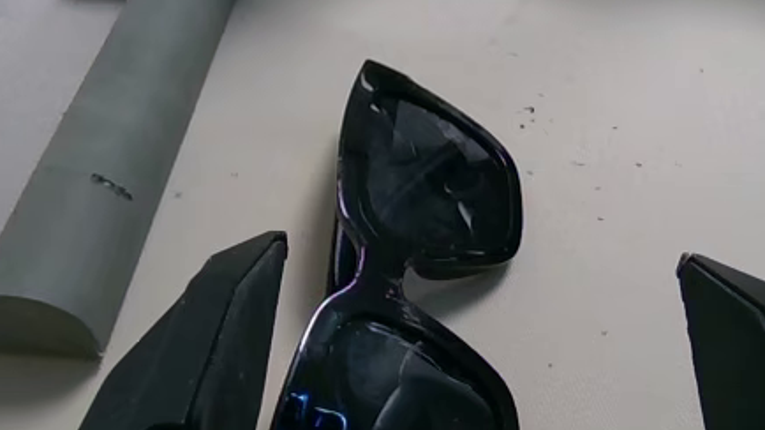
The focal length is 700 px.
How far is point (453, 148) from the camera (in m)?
0.188
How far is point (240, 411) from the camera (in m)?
0.099
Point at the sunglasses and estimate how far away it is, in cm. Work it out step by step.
Pixel: (422, 337)
Edges: (299, 345), (506, 388)
Apparent size = sqrt((506 - 299)^2 + (388 - 345)^2) = 211 px
Real size: about 4.6 cm
Distance from the camera = focal length * real size / apparent size = 700 * 4.6 / 211 = 15.3 cm
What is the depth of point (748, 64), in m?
0.240
